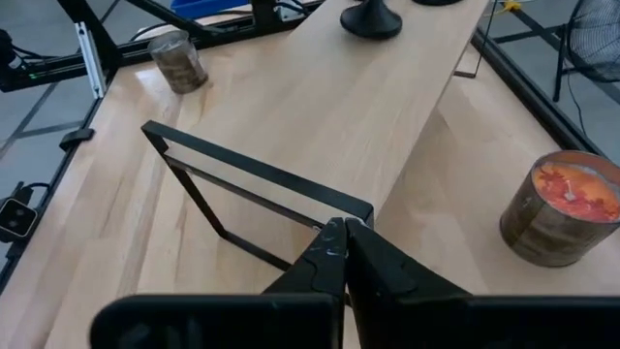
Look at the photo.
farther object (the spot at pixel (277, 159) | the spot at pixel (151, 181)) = The spot at pixel (151, 181)
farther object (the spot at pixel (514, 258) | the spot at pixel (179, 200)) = The spot at pixel (179, 200)
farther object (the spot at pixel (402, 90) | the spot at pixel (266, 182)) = The spot at pixel (402, 90)
